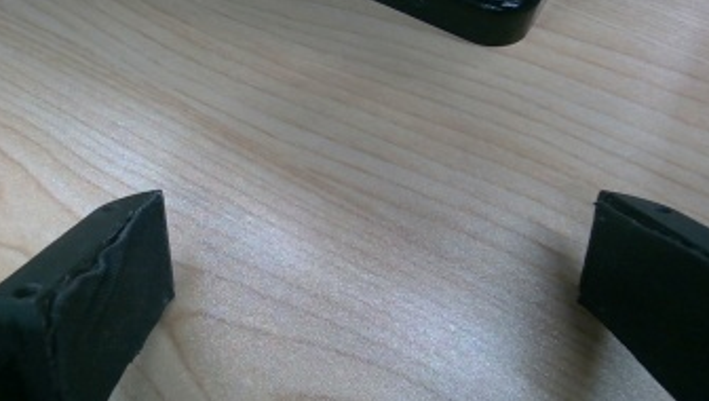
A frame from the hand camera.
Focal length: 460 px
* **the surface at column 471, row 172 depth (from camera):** 4 inches
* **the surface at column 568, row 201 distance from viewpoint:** 4 inches
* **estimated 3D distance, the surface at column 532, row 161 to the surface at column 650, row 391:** 2 inches
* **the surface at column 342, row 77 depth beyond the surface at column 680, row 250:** 2 inches
